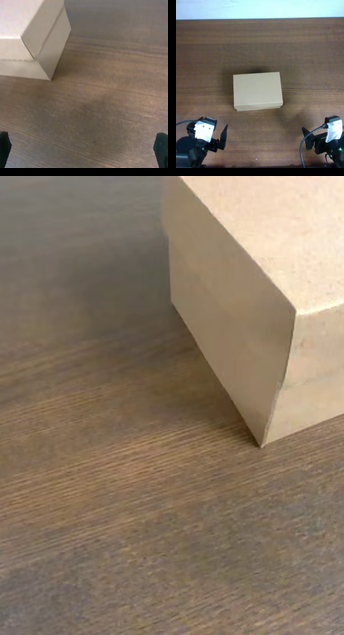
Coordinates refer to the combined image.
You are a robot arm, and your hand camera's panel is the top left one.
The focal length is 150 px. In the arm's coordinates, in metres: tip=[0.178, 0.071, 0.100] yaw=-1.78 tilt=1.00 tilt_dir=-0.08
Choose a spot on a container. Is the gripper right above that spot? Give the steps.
Container: pixel (4, 39)
Where the gripper would land: (99, 158)
Gap right in the picture ≈ -0.103 m
Gap up in the picture ≈ 0.124 m
Picture right, in the arm's axes = (cos(yaw), sin(yaw)) = (cos(-1.78), sin(-1.78)) = (-0.208, -0.978)
Picture up, in the arm's axes = (-sin(yaw), cos(yaw)) = (0.978, -0.208)
Move = gap right × picture right + gap up × picture up = -0.103 × (-0.208, -0.978) + 0.124 × (0.978, -0.208) = (0.143, 0.075) m
Goal = tip + move = (0.178, 0.071) + (0.143, 0.075) = (0.321, 0.146) m
Distance to move = √(0.143² + 0.075²) = 0.161 m
Lined up (within 0.02 m)? 0.161 ≥ 0.02, so no
